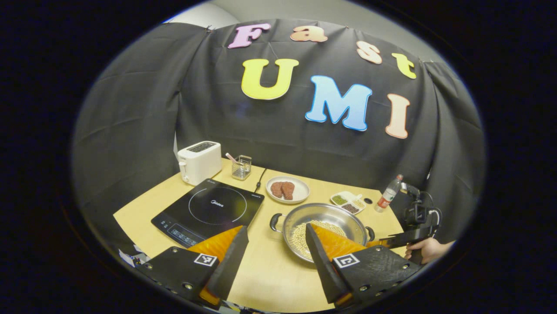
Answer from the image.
Prompt: Give the depth of the cooktop relative to the camera. Use m. A rough figure will do. Answer "n/a" if you can't see it.
Response: 0.41

Prompt: At what distance from the camera does the pot appear, in m? A rough figure will do. Answer "n/a" if you can't see it.
Response: 0.47

Prompt: Camera distance of the spot at pixel (295,217), in m? A rough figure will do.
Response: 0.43

